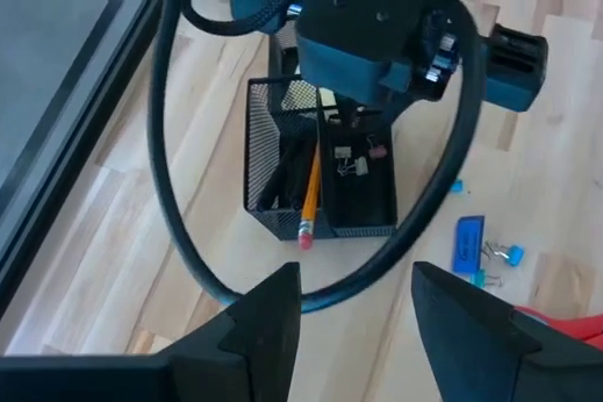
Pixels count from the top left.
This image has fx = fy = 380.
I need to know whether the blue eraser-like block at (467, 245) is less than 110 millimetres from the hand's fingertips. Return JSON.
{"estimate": false}

